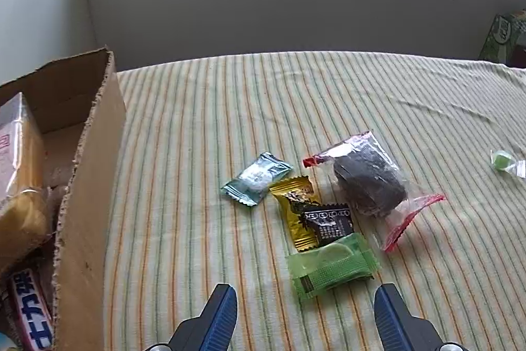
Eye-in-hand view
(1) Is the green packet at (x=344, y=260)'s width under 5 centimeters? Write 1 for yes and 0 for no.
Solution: 1
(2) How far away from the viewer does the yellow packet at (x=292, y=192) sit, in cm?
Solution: 19.1 centimeters.
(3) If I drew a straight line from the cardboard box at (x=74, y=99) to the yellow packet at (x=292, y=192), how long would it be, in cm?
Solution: 20.5 centimeters.
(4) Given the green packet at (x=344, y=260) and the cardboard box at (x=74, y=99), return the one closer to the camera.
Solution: The green packet.
